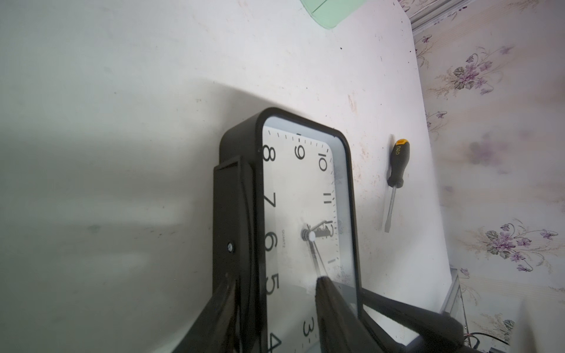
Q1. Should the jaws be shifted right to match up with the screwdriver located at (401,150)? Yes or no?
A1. Yes.

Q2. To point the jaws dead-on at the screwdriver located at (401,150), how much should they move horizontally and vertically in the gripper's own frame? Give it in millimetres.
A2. It's 202 mm right and 27 mm down.

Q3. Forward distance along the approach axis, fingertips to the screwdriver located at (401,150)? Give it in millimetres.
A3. About 246 mm, forward only.

